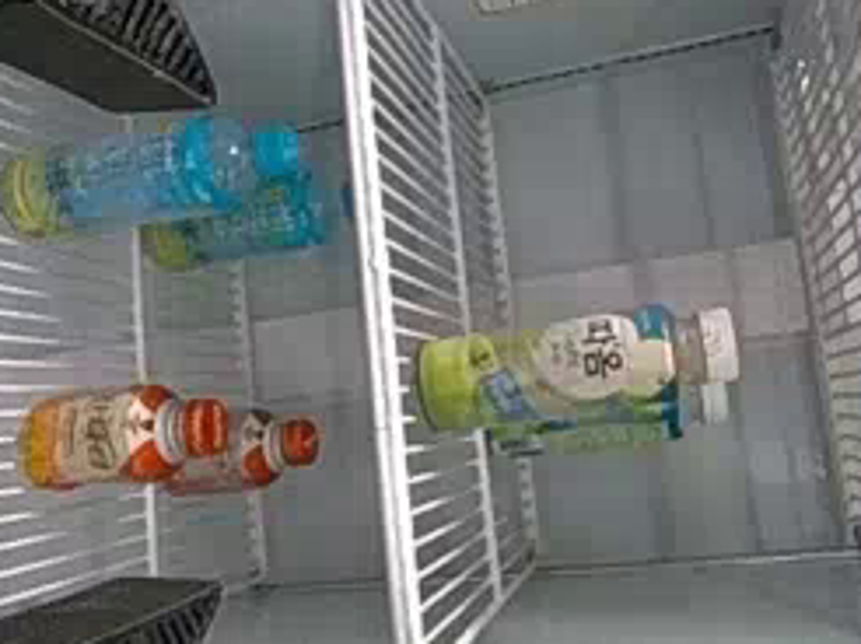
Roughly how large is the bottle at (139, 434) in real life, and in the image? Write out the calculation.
Real size ≈ 14.2 cm
Edge pixels: (17, 444), (227, 427)
Size in pixels = sqrt((227 - 17)^2 + (444 - 427)^2) = 211 px
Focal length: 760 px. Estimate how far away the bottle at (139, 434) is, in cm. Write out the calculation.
Depth = focal length * real size / size in pixels = 760 * 14.2 / 211 = 51.1 cm
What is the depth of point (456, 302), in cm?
56.6
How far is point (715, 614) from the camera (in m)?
0.51
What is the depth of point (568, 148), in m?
0.75
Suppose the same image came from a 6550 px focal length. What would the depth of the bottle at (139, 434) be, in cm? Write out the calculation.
Depth = focal length * real size / size in pixels = 6550 * 14.2 / 211 = 440.8 cm
